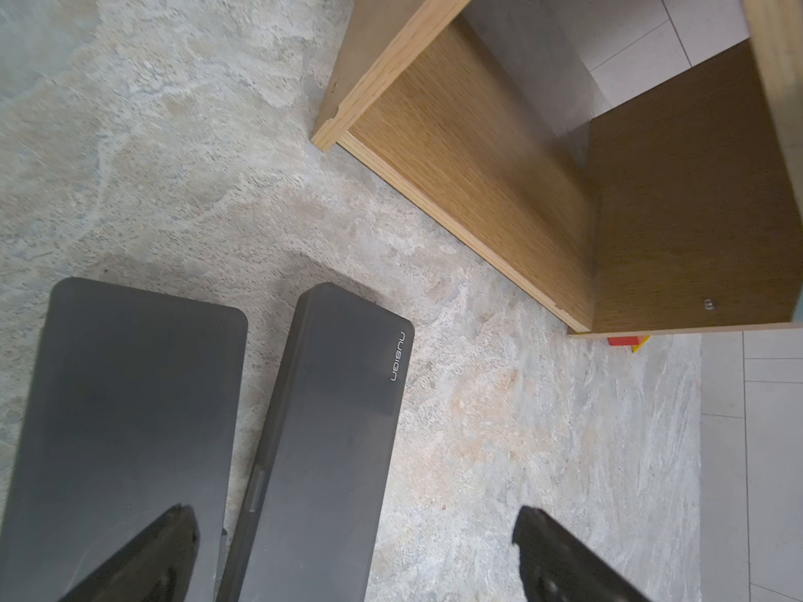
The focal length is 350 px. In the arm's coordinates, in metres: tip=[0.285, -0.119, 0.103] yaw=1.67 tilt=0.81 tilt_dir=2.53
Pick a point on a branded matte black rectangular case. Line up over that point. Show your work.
Branded matte black rectangular case: pixel (296, 569)
Spot straight below the gripper: (261, 457)
Error right in the image ≈ 0.016 m
Error up in the image ≈ -0.050 m
Image right, in the arm's axes = (cos(yaw), sin(yaw)) = (cos(1.67), sin(1.67)) = (-0.099, 0.995)
Image up, in the arm's axes = (-sin(yaw), cos(yaw)) = (-0.995, -0.099)
Move = error right * image right + error up * image up = 0.016 * (-0.099, 0.995) + (-0.050) * (-0.995, -0.099) = (0.048, 0.021) m
Goal = tip + move = (0.285, -0.119) + (0.048, 0.021) = (0.333, -0.098) m
Length of the move = sqrt(0.048^2 + 0.021^2) = 0.052 m
Lined up to begin with (within 0.02 m)? 0.052 >= 0.02, so no
